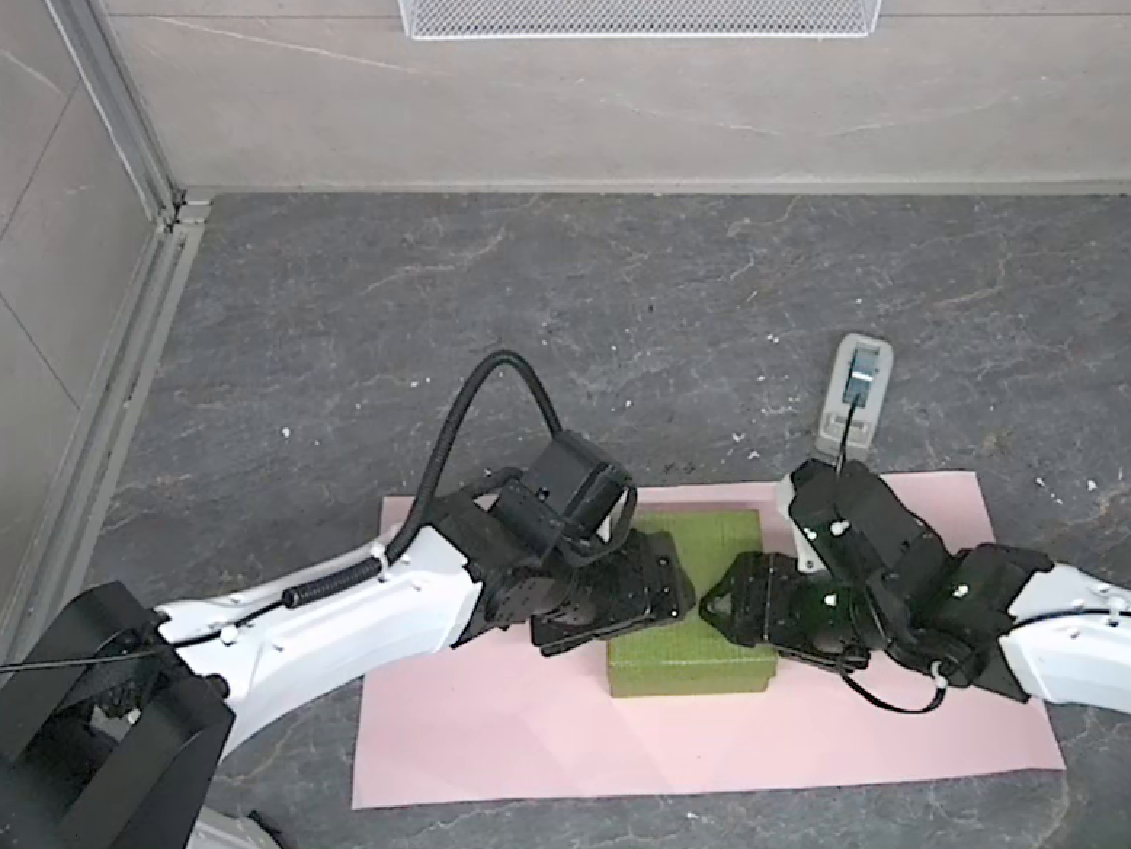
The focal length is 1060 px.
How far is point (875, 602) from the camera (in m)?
0.67
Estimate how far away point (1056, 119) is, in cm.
119.9
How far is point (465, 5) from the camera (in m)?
0.98
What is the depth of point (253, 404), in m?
1.05
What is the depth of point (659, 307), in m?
1.12
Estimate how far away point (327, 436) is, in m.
1.03
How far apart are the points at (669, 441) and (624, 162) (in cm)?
36.1
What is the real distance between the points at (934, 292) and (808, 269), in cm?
13.5
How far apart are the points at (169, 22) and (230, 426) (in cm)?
42.1
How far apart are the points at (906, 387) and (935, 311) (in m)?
0.11
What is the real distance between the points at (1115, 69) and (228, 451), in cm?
99.5
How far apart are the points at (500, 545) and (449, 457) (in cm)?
6.4
